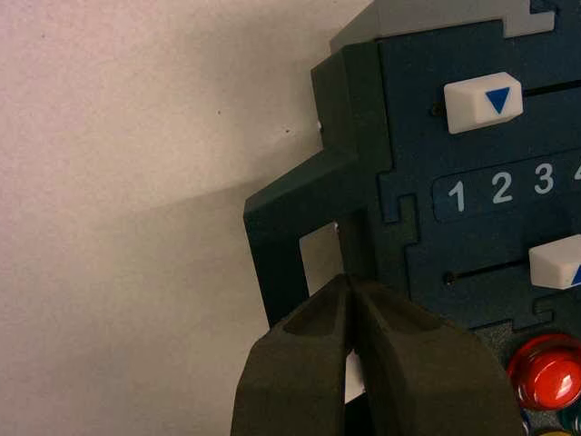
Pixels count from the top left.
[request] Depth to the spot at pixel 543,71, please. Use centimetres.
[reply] 11.1 centimetres
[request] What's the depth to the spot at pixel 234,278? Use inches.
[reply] 8.3 inches
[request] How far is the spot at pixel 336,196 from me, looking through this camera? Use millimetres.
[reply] 117 millimetres
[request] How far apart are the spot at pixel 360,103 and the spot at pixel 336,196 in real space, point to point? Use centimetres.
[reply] 2.8 centimetres
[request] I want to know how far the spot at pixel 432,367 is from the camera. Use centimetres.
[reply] 7.1 centimetres
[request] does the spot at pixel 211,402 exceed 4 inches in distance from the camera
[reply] yep
